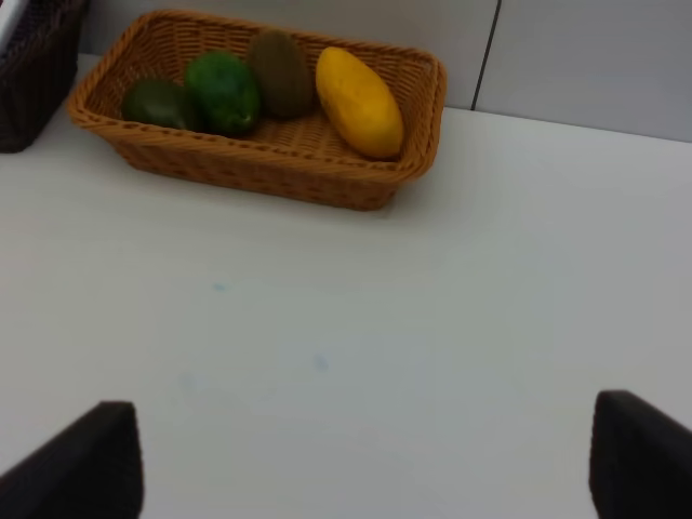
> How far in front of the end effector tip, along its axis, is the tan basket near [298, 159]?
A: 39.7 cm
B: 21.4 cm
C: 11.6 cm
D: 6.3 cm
A: 39.7 cm
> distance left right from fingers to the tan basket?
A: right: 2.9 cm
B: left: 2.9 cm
B: left: 2.9 cm
